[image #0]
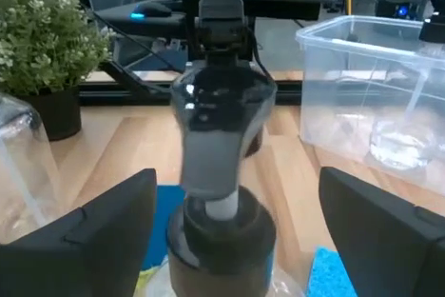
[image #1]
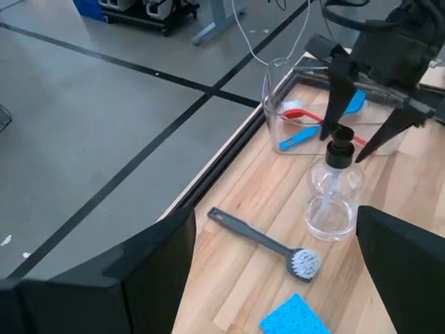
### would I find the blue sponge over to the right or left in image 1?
Right

